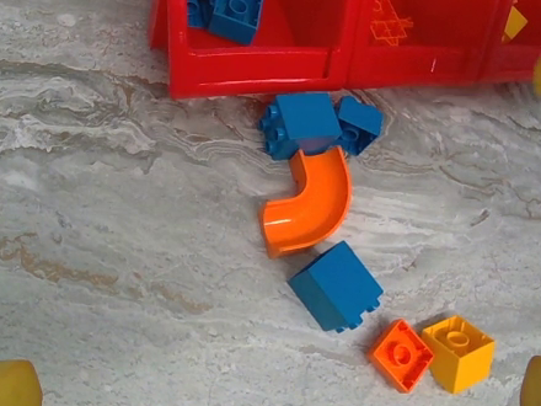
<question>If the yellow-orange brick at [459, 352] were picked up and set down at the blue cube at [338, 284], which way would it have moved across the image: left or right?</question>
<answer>left</answer>
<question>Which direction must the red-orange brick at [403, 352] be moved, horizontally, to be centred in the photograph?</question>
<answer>left</answer>
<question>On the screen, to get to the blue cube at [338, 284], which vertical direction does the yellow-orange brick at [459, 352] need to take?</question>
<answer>up</answer>
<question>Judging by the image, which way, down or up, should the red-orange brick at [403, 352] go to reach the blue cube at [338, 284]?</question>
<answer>up</answer>
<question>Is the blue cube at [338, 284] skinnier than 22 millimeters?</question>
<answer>no</answer>
